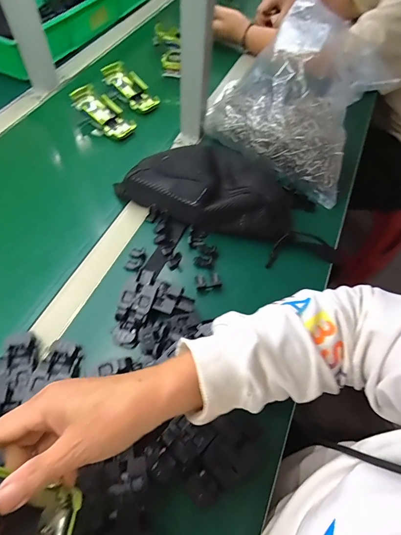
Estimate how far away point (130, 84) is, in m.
0.687
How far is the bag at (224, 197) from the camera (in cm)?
53.6
